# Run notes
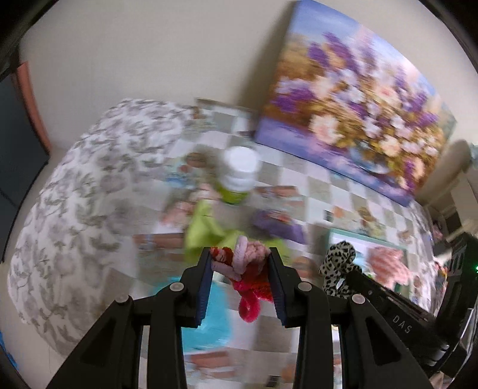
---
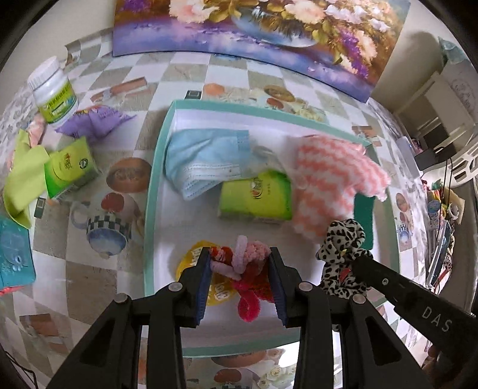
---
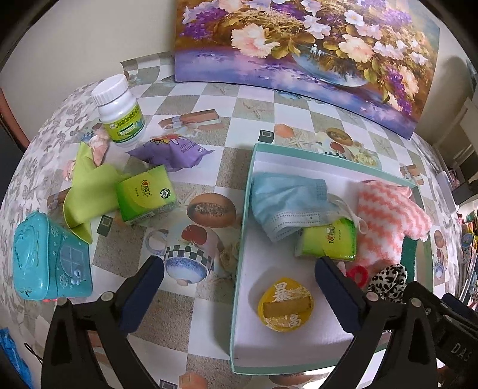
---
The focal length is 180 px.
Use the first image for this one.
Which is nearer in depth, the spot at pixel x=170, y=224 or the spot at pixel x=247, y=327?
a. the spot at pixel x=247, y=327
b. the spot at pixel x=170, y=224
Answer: a.
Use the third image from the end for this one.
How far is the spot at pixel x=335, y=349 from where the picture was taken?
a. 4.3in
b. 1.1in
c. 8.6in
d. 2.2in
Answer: c.
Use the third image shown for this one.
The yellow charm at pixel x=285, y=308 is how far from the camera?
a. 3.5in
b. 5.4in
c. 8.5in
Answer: b.
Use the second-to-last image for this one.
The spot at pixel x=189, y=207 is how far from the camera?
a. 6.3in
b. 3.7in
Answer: a.
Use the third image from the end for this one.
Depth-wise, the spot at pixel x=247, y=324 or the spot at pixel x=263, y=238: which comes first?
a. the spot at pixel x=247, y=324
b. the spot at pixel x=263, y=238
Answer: a.
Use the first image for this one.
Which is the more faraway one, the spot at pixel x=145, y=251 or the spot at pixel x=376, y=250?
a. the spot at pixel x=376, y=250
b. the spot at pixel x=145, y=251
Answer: a.
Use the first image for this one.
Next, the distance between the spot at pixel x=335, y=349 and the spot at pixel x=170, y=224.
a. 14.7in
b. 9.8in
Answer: a.
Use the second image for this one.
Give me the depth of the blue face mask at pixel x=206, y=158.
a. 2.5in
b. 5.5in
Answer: b.
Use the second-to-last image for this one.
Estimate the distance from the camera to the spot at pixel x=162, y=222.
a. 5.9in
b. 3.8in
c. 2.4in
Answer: a.
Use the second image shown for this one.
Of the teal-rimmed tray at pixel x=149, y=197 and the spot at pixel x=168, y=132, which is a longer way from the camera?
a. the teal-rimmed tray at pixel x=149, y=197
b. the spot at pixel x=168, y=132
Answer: b.
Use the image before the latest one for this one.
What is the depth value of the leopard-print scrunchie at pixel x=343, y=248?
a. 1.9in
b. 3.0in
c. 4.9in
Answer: c.
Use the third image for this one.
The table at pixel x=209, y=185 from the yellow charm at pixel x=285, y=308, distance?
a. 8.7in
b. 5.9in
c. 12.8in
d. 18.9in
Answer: b.
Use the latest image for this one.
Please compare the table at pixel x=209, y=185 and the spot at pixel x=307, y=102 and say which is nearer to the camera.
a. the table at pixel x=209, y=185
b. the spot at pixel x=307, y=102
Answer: a.
